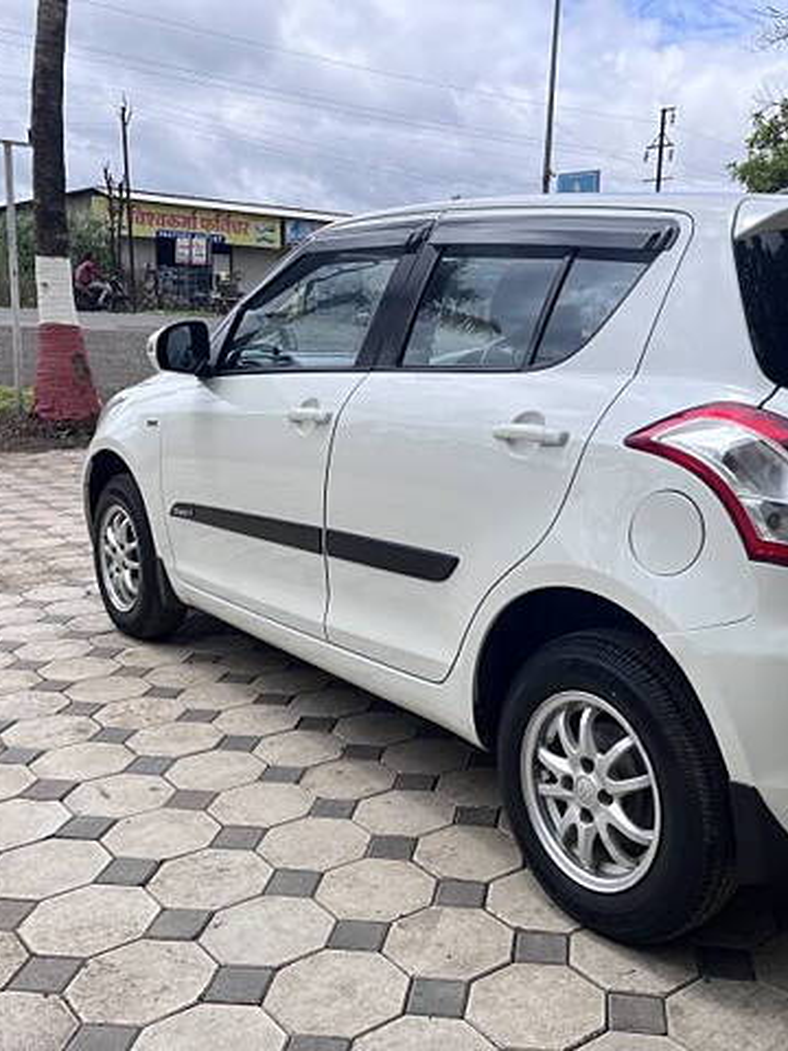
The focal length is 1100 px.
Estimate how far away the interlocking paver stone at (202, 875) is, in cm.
270.7
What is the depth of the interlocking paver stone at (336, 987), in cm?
228.3
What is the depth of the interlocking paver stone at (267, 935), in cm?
249.4
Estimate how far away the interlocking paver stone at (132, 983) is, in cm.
229.9
